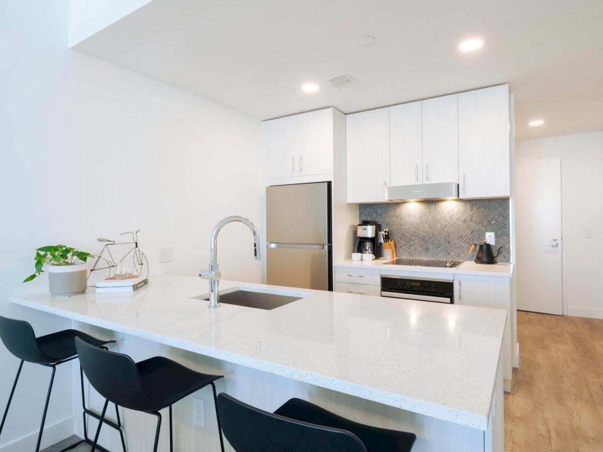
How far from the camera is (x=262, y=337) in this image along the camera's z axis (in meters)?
1.20

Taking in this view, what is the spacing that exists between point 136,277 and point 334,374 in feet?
5.48

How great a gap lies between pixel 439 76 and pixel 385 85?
0.41m

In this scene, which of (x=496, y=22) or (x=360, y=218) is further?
(x=360, y=218)

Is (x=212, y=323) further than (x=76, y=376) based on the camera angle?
No

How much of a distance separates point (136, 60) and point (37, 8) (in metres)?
0.56

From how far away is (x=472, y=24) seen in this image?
1.94 m

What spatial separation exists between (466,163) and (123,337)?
2.83m

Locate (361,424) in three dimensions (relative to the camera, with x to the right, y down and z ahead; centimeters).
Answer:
(19, 61, 109)

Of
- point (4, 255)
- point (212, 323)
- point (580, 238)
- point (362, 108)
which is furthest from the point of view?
point (580, 238)

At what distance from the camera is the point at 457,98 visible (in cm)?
300

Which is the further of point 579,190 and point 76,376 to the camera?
point 579,190

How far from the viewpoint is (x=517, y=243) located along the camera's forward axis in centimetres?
491

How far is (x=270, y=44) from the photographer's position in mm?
2160

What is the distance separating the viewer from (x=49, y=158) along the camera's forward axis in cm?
209

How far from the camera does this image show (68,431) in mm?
2158

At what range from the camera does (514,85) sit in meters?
2.83

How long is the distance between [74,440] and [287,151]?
9.26 ft

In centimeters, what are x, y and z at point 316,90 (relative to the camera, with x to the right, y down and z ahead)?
(12, -113, 293)

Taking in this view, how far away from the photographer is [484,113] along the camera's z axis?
2883 millimetres

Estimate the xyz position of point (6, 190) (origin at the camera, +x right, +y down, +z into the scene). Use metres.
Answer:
(-1.60, -0.19, 1.90)

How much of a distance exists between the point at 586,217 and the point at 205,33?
498cm

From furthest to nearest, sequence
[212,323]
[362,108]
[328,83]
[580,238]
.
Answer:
1. [580,238]
2. [362,108]
3. [328,83]
4. [212,323]
